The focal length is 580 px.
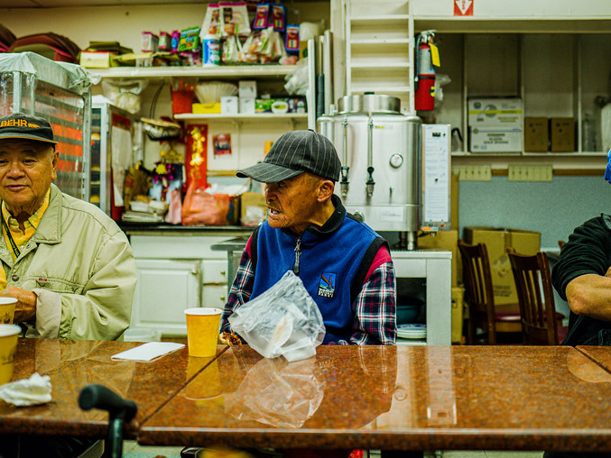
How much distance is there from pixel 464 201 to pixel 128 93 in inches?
130

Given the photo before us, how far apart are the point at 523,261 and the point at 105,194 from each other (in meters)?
3.36

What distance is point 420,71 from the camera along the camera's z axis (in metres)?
4.17

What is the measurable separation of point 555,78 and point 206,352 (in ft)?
16.5

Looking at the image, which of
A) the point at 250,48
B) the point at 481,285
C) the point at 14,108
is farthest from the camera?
the point at 250,48

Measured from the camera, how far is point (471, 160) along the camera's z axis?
5.45 m

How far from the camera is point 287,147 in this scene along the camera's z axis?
1.89 metres

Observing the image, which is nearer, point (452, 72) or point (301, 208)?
point (301, 208)

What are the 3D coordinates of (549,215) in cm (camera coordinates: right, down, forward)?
(230, -13, 540)

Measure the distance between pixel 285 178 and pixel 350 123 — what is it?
1.98 meters

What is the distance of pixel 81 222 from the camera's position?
2164 mm

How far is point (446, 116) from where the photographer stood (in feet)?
18.1

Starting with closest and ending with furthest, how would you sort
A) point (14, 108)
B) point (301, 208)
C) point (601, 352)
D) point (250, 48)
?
point (601, 352) < point (301, 208) < point (14, 108) < point (250, 48)

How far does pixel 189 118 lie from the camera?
551 centimetres

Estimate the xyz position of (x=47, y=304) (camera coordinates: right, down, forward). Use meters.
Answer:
(-0.79, 0.23, 1.82)

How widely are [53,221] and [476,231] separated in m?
3.69

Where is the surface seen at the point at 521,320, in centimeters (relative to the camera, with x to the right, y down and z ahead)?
(131, 56, 350)

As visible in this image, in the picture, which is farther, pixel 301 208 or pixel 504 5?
pixel 504 5

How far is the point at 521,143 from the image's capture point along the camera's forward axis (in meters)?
5.33

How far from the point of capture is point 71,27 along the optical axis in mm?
5881

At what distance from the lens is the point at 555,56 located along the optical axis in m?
5.40

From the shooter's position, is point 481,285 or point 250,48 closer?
point 481,285

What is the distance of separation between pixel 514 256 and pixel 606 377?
2114 millimetres
